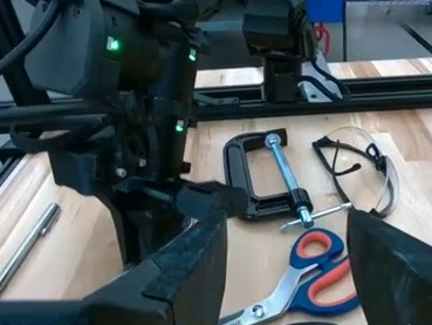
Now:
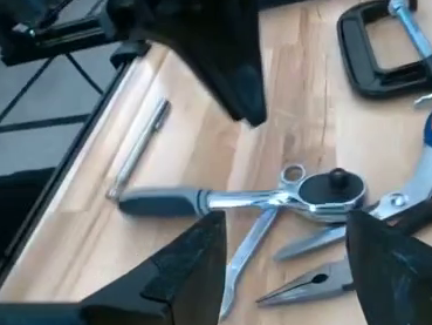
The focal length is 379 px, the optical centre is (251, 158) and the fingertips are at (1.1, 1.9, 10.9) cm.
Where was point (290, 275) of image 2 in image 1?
out of view
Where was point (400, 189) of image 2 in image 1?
[262, 301]
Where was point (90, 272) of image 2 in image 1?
out of view
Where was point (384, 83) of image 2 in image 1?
[258, 209]
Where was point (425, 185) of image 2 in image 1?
[281, 301]
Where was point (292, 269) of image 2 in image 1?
out of view
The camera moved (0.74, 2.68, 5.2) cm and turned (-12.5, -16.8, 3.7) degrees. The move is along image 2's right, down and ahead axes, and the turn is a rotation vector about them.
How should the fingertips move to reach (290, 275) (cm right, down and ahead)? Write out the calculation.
Match in image 1: out of view, so can't triangulate
Depth by eye ≈ 24.3 cm
Right of the camera = (x − centre x) × depth / focal length = (290 − 251) × 24.3 / 379 = 2.5 cm
Down from the camera = (y − centre y) × depth / focal length = (275 − 158) × 24.3 / 379 = 7.5 cm
Offset = (right, down, depth) − fingertips = (2.5, 7.5, 24.3) − (1.1, 1.9, 10.9) = (1.4, 5.6, 13.4) cm
Between the fingers? no
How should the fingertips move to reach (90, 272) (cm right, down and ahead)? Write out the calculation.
Match in image 1: out of view, so can't triangulate
Depth by eye ≈ 29.2 cm
Right of the camera ≈ -12.5 cm
Down from the camera ≈ 8.9 cm
Offset = (right, down, depth) − fingertips = (-12.5, 8.9, 29.2) − (1.1, 1.9, 10.9) = (-13.6, 7.0, 18.3) cm
Between the fingers? no
